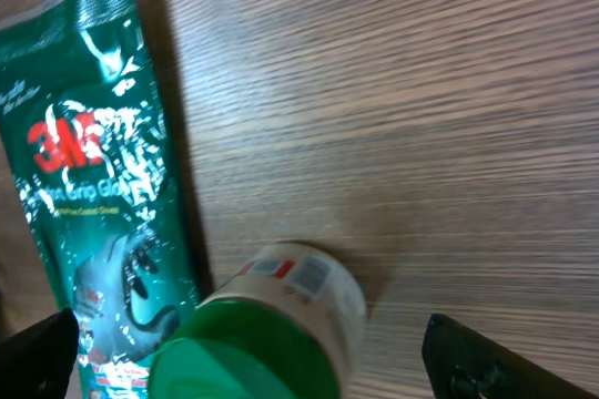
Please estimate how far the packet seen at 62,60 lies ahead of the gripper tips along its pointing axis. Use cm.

13.9 cm forward.

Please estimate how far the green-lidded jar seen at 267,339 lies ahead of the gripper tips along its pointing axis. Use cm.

1.0 cm forward.

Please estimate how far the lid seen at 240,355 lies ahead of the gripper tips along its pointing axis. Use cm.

0.5 cm forward.

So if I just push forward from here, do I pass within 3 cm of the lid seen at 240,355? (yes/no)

yes

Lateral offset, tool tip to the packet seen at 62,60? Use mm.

105 mm left, roughly.

